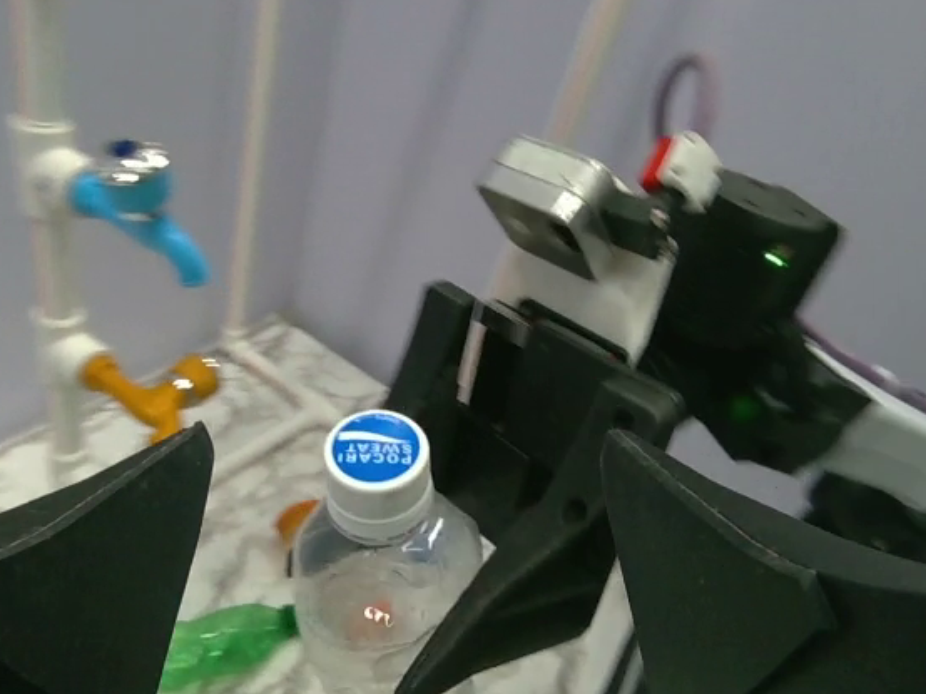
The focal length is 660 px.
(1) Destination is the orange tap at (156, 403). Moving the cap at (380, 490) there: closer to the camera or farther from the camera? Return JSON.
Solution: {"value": "farther"}
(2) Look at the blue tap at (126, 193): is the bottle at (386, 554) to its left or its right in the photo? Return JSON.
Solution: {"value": "right"}
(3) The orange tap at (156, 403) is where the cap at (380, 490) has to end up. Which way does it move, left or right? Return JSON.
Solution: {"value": "left"}
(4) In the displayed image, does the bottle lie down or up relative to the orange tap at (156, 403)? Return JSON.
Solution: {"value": "down"}
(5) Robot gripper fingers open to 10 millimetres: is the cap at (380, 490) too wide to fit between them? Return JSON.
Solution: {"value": true}
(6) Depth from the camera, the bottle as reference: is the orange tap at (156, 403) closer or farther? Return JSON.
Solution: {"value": "farther"}
